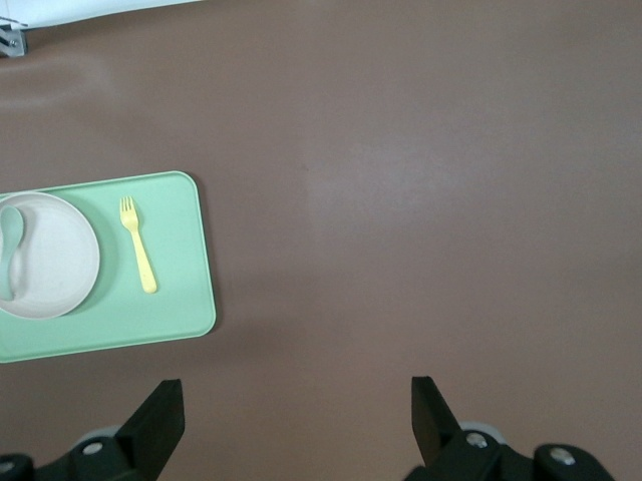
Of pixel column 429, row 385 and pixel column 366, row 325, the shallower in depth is pixel column 429, row 385.
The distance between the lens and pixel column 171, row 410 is 0.137m.
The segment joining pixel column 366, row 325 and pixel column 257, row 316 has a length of 0.179m.
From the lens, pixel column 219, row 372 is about 0.637m away.
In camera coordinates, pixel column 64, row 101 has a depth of 0.610m.
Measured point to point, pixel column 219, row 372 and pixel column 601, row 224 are 0.671m apart.
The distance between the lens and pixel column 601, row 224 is 0.628m.
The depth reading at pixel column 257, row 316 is 0.632m.
